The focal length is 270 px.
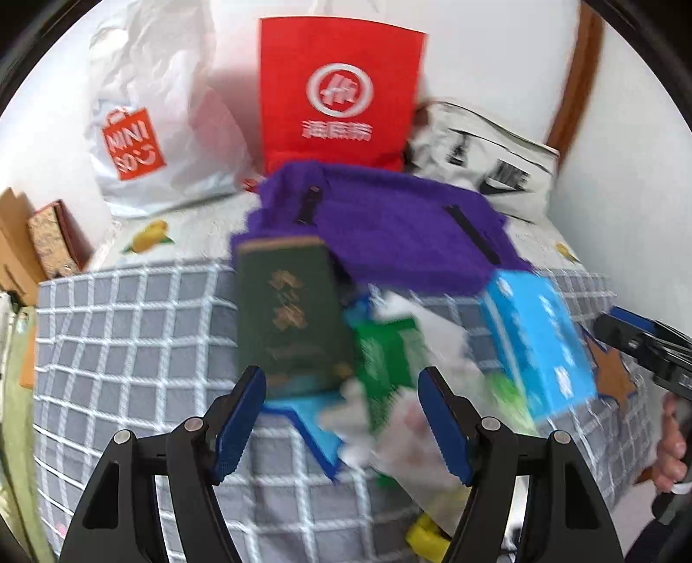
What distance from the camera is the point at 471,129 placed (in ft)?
1.207

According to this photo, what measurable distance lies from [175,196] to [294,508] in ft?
1.270

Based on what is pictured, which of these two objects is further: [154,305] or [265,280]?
[154,305]

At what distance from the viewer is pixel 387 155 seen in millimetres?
395

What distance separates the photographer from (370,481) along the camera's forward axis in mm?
156

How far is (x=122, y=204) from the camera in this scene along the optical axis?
294 millimetres

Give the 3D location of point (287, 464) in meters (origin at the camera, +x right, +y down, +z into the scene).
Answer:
(-0.043, 0.134, 0.160)

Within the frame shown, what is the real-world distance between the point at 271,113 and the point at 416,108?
26.3 centimetres

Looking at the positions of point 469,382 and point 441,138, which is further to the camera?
point 441,138

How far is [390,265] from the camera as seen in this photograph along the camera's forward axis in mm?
257

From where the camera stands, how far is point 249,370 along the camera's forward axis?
9.8 centimetres

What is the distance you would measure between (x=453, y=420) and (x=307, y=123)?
398 millimetres

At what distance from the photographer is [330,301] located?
189 mm

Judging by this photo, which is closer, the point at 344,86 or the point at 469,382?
the point at 469,382

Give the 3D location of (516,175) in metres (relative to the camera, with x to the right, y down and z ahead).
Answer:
(0.314, -0.201, 0.394)

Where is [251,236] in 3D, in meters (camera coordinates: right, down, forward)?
(-0.086, -0.042, 0.232)

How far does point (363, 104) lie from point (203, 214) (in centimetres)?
27.7

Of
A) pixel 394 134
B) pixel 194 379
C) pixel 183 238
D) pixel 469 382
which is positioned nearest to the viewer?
pixel 469 382

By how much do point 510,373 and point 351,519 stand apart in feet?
0.651

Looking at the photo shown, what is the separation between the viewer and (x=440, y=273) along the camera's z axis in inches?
10.40

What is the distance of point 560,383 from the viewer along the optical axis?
0.542ft

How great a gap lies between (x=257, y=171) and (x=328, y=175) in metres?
0.122

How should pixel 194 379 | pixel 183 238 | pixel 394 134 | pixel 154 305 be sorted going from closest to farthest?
pixel 194 379, pixel 154 305, pixel 183 238, pixel 394 134
